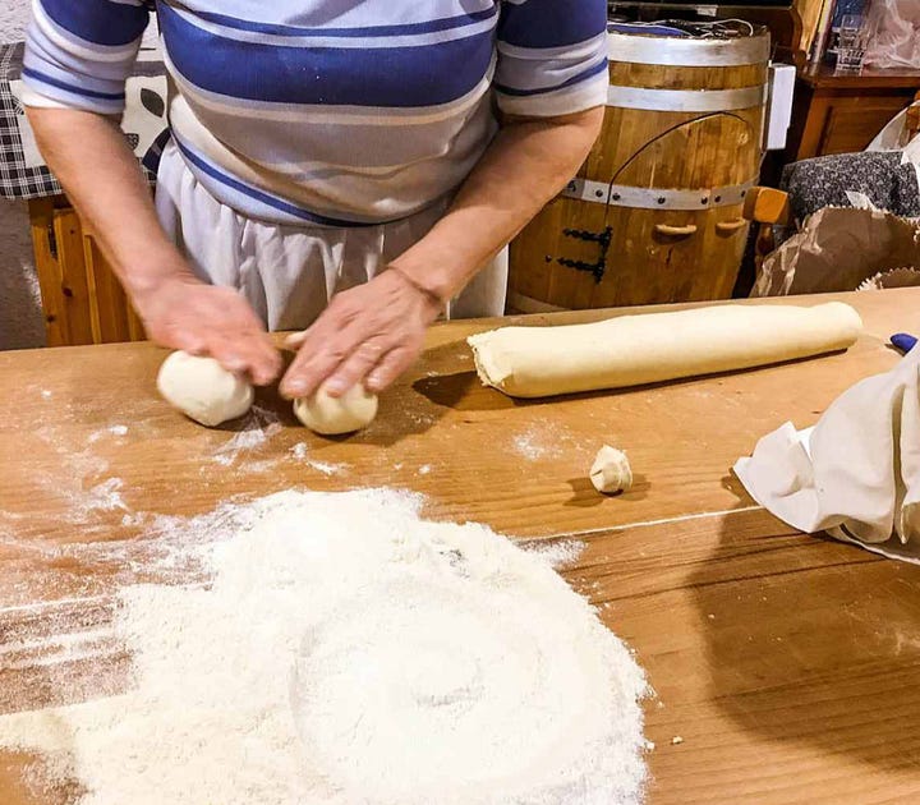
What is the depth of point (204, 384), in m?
0.92
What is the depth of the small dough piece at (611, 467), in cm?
91.4
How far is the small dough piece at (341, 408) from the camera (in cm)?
93.7
